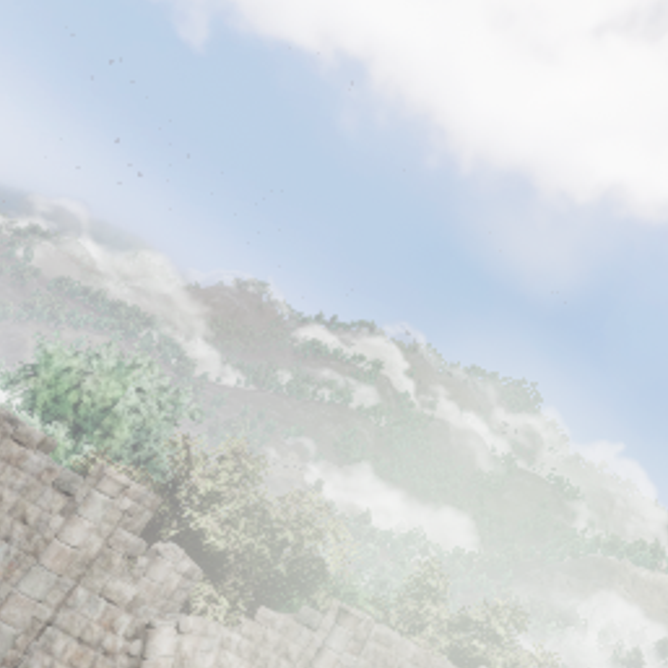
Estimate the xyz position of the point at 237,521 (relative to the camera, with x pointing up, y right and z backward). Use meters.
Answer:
(-5.96, -2.56, -28.24)

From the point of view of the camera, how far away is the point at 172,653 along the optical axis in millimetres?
19212

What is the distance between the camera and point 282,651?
23.8 metres

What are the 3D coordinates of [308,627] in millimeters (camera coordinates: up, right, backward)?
(-8059, -322, -23903)

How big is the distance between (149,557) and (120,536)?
4.95m

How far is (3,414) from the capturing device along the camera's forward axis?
74.4ft

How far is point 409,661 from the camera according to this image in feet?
75.3

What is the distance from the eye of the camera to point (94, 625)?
2007cm

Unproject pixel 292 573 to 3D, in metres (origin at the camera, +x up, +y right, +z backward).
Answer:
(-8.60, -0.97, -31.43)

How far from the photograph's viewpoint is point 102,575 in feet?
67.2

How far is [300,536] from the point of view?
3079 centimetres

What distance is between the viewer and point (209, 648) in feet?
65.2

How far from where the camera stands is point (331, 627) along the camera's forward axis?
23503 millimetres

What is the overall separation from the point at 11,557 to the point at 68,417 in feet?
57.2
